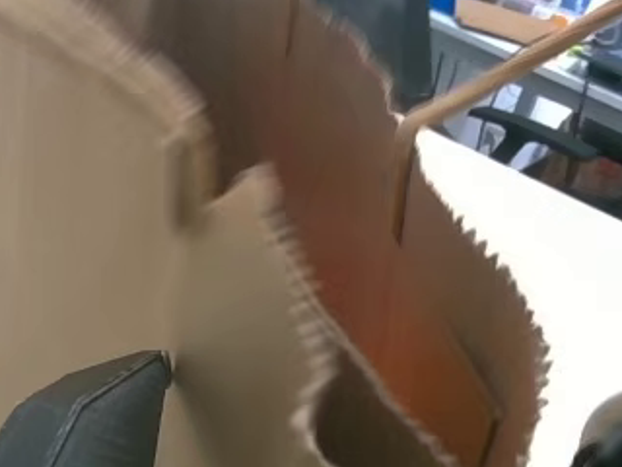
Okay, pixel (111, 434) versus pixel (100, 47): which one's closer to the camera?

pixel (111, 434)

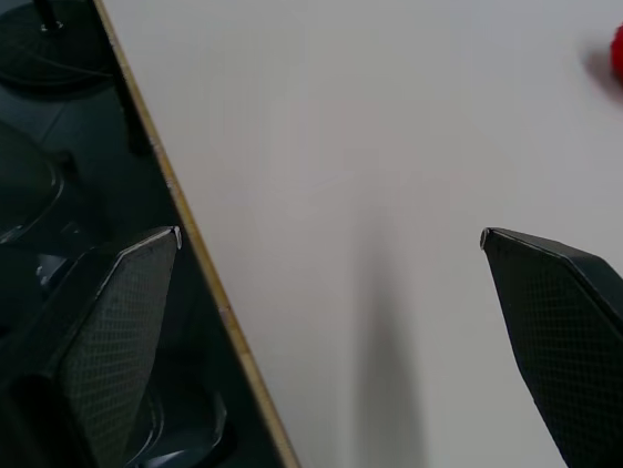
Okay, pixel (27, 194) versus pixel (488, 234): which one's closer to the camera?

pixel (488, 234)

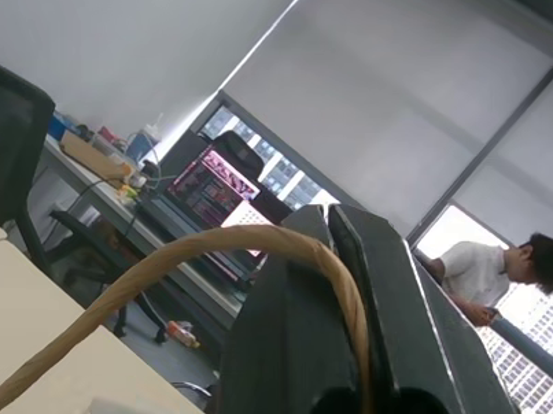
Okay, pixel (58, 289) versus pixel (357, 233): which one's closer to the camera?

pixel (357, 233)

